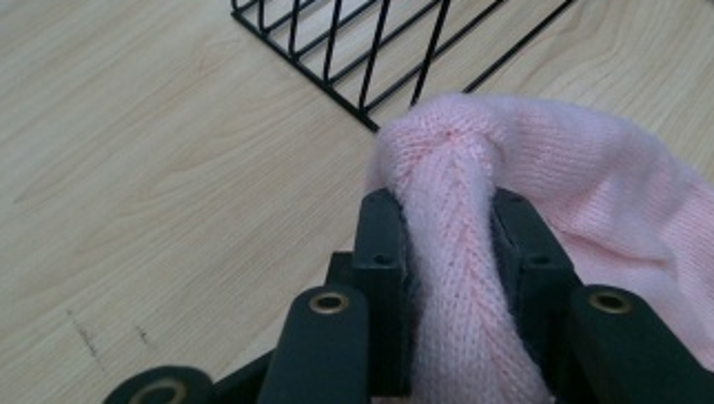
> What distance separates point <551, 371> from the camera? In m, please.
0.079 meters.
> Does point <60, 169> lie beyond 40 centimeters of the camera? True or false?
False.
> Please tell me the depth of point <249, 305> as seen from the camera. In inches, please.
9.0 inches.
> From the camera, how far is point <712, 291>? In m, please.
0.168 meters.
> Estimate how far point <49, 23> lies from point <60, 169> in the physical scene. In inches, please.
5.1 inches.
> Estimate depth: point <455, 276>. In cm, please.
8.6 centimeters.
